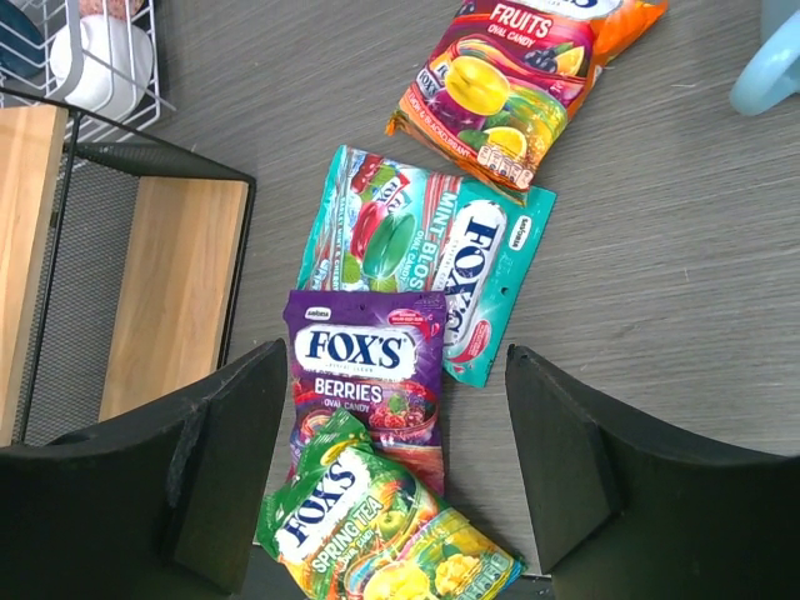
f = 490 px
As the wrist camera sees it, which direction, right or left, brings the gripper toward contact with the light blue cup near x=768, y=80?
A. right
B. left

A. right

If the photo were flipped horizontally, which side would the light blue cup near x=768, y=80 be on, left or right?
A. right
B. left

B. left

